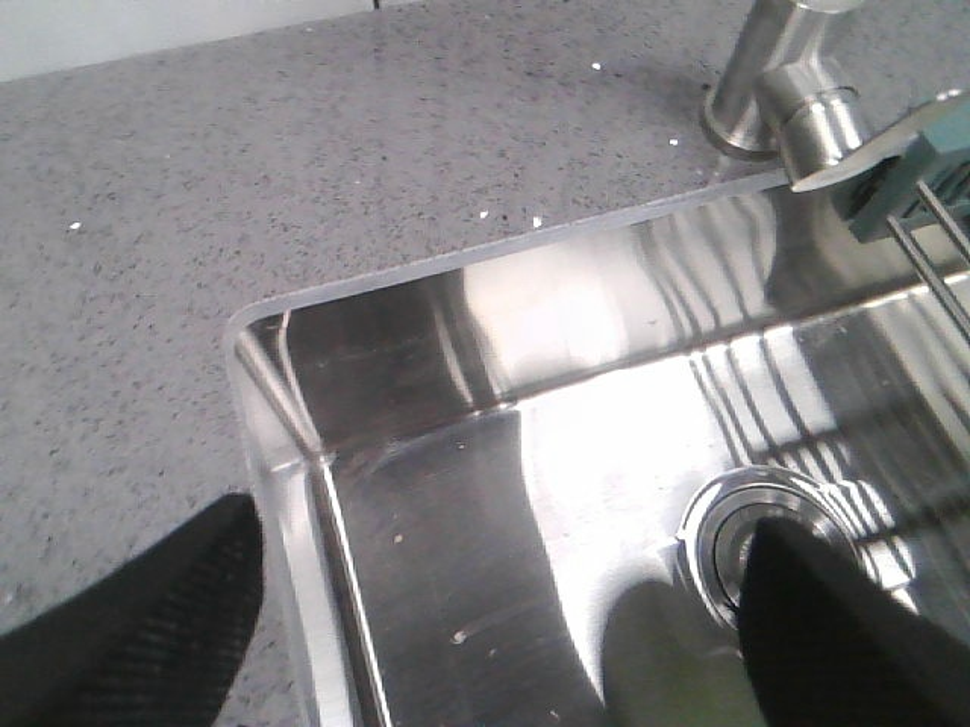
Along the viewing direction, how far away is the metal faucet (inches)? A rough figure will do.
14 inches
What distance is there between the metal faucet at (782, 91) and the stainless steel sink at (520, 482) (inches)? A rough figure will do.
11 inches
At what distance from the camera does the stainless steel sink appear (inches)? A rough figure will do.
19 inches
